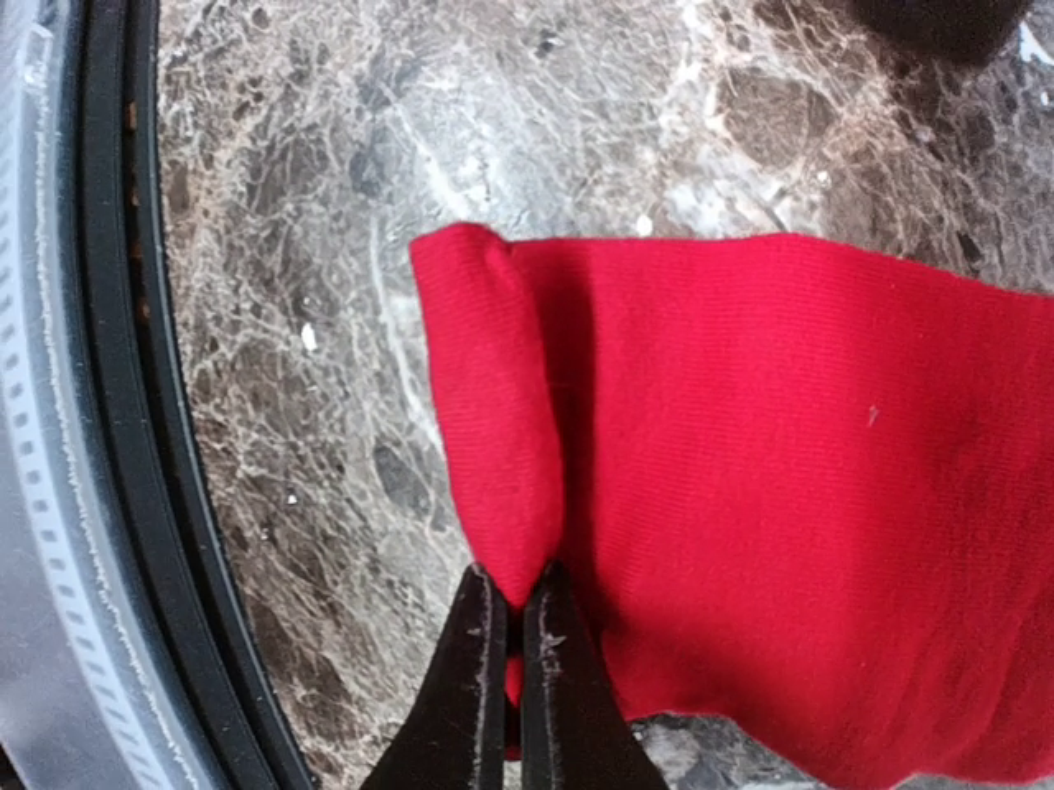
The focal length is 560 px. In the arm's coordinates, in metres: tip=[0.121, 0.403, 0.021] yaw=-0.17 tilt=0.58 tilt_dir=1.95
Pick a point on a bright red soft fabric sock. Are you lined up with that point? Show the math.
Bright red soft fabric sock: pixel (778, 443)
Going straight down, the gripper lands at: (542, 565)
Error right in the image ~ 0.035 m
Error up in the image ~ 0.025 m
Image right, in the arm's axes = (cos(yaw), sin(yaw)) = (cos(-0.17), sin(-0.17)) = (0.986, -0.169)
Image up, in the arm's axes = (-sin(yaw), cos(yaw)) = (0.169, 0.986)
Move = error right * image right + error up * image up = 0.035 * (0.986, -0.169) + 0.025 * (0.169, 0.986) = (0.039, 0.019) m
Goal = tip + move = (0.121, 0.403) + (0.039, 0.019) = (0.160, 0.422) m
Distance to move = sqrt(0.039**2 + 0.019**2) = 0.043 m
Lined up (within 0.02 m)? 0.043 >= 0.02, so no
